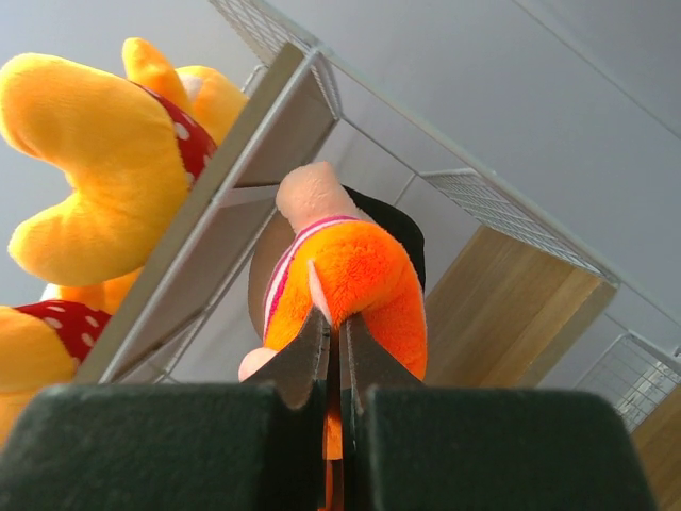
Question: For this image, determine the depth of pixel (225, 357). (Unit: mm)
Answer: 463 mm

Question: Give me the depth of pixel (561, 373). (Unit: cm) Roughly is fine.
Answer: 42 cm

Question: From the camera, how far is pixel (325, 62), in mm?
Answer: 181 mm

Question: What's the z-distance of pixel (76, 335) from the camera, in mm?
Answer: 224 mm

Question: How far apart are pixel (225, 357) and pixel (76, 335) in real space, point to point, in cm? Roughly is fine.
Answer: 25 cm

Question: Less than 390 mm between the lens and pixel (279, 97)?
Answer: yep

